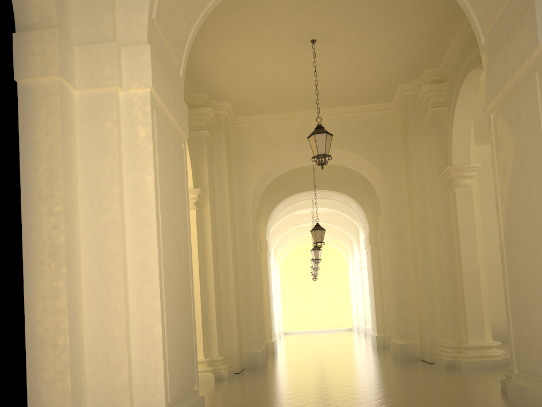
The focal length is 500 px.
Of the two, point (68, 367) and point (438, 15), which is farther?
point (438, 15)

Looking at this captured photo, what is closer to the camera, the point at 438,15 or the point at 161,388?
the point at 161,388

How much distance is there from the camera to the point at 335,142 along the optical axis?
44.8ft

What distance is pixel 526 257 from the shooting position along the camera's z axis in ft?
16.8

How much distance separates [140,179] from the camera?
486 centimetres

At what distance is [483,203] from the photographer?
17.5 metres

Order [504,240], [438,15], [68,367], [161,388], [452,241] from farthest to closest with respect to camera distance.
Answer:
[452,241]
[438,15]
[504,240]
[161,388]
[68,367]

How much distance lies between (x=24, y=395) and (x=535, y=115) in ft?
17.2

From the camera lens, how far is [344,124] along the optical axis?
13.7 meters

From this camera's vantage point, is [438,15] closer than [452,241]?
Yes

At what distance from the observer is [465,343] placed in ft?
34.1

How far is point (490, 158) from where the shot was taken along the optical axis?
17.8m

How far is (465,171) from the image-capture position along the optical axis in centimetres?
1097

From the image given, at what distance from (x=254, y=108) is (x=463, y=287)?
6710mm

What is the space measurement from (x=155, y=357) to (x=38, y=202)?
173 cm

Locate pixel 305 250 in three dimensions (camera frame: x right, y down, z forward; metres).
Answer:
(2.71, 3.69, 39.80)

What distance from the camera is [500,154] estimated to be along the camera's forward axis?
227 inches

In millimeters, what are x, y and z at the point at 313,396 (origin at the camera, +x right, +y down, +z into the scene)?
(686, 3052, 7651)

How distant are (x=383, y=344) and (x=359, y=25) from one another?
34.9 ft

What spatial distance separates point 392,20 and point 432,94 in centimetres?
245

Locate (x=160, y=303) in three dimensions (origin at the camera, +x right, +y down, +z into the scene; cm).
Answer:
(-103, 92, 459)

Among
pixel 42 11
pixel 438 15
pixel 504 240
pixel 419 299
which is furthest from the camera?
pixel 419 299

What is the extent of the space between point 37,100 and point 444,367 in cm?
924
